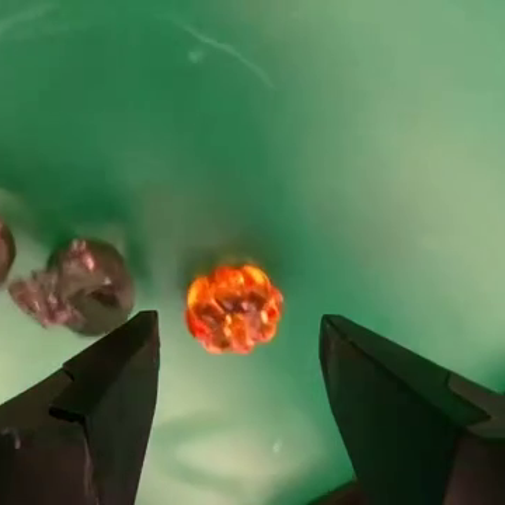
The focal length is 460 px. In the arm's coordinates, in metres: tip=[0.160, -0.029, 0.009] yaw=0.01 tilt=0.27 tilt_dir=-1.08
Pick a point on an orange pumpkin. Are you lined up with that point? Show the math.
Orange pumpkin: at (233, 307)
Spot straight below the gripper: (243, 332)
Gap right in the picture ≈ -0.003 m
Gap up in the picture ≈ 0.009 m
Picture right, in the arm's axes = (cos(yaw), sin(yaw)) = (cos(0.01), sin(0.01)) = (1.000, 0.010)
Picture up, in the arm's axes = (-sin(yaw), cos(yaw)) = (-0.010, 1.000)
Move = gap right × picture right + gap up × picture up = -0.003 × (1.000, 0.010) + 0.009 × (-0.010, 1.000) = (-0.003, 0.009) m
Target = tip + move = (0.160, -0.029) + (-0.003, 0.009) = (0.157, -0.020) m
Distance to move = √((-0.003)² + 0.009²) = 0.009 m
Lined up (within 0.02 m)? 0.009 < 0.02, so yes
